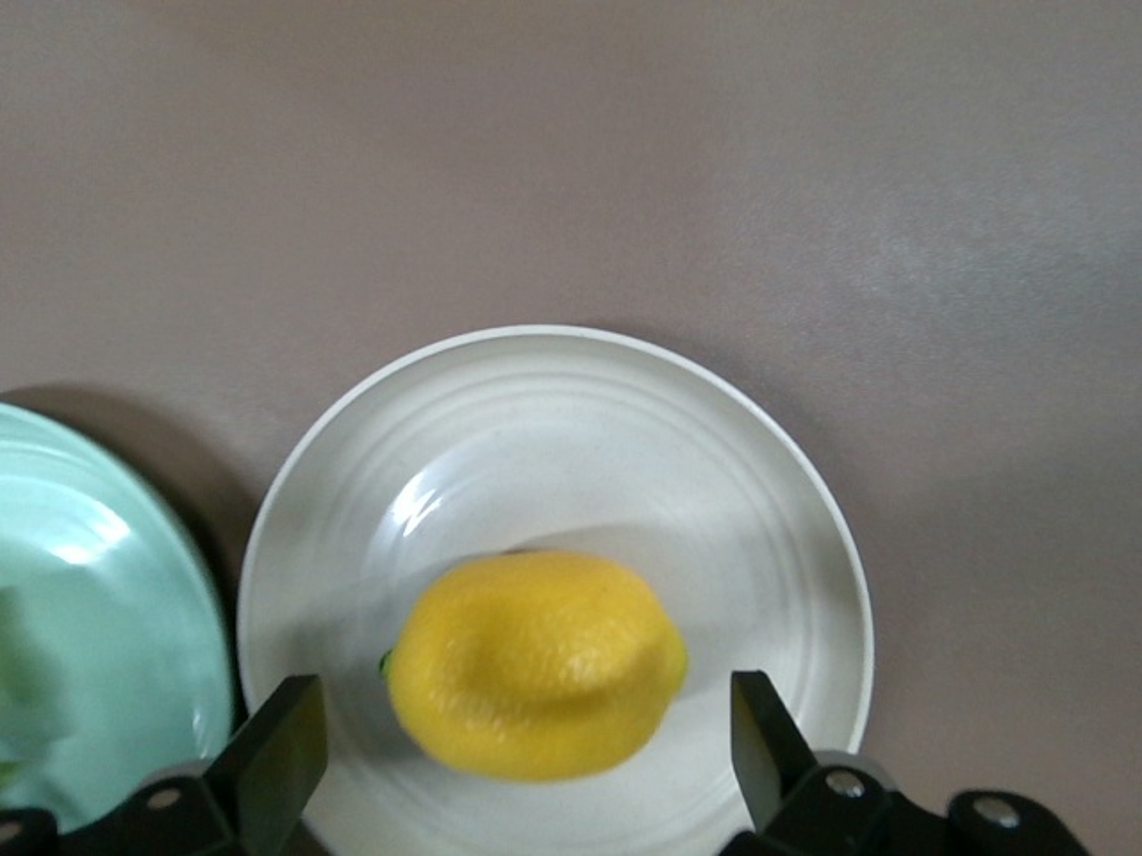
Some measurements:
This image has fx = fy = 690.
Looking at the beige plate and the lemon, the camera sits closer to the lemon.
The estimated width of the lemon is 6.0 centimeters.
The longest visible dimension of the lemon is 8.6 centimeters.
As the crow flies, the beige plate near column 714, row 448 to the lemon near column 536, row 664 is 8.4 centimeters.
